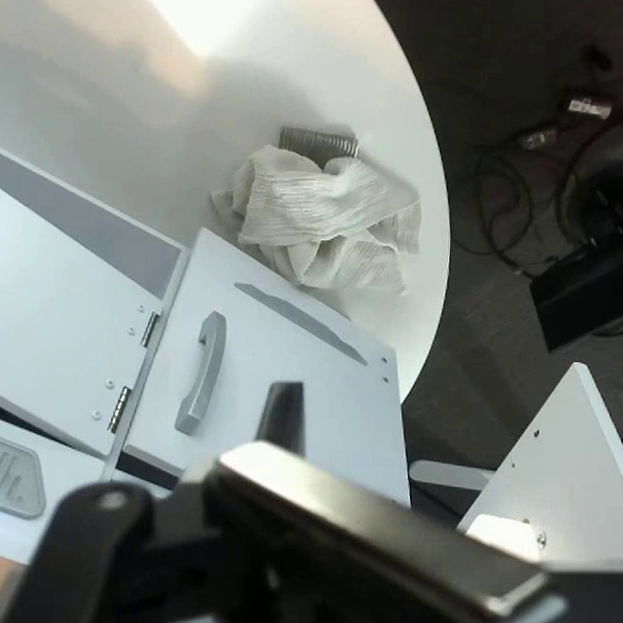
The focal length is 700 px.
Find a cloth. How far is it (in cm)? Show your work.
Pixel: (327, 221)
Endpoints: (214, 205), (418, 235)
Size in the image = sqrt((418 - 214)^2 + (235 - 205)^2) = 206 px
Real size: about 21.8 cm
Depth = focal length * real size / size in the image = 700 * 21.8 / 206 = 74.1 cm
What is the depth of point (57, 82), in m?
0.674
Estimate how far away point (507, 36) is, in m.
1.331
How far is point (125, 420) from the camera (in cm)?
49.7
